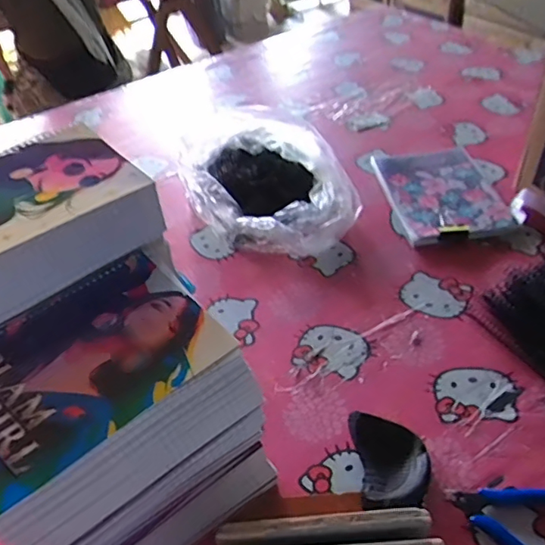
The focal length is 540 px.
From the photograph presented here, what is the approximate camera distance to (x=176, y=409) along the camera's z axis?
38.4 cm

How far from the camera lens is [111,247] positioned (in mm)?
470

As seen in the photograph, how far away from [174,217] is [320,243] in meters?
0.23

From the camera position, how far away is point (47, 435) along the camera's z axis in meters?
0.36

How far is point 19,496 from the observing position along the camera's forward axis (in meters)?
0.33

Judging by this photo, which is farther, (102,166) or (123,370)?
(102,166)

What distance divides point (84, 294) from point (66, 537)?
0.606 ft

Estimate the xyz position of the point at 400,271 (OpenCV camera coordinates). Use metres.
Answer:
(0.170, -0.002, 0.710)

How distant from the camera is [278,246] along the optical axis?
2.405ft

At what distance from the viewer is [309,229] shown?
740 mm

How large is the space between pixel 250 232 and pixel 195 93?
1.888ft

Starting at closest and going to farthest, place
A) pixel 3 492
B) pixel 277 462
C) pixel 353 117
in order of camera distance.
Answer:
pixel 3 492, pixel 277 462, pixel 353 117

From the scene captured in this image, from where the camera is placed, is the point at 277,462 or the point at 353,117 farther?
the point at 353,117

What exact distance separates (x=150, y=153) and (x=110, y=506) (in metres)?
0.72

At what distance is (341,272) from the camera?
71.0 cm

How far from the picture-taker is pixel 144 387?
1.251ft

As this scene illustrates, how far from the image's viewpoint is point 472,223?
29.59 inches

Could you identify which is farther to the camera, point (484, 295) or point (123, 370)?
point (484, 295)

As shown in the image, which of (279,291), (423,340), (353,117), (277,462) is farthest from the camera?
(353,117)

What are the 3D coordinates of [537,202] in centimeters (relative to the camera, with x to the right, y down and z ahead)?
(38.9, -10.3, 78.4)

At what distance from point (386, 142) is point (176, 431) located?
0.74 meters

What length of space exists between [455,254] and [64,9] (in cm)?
132.6

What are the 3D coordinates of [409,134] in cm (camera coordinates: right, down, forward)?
(24.9, -25.2, 97.6)
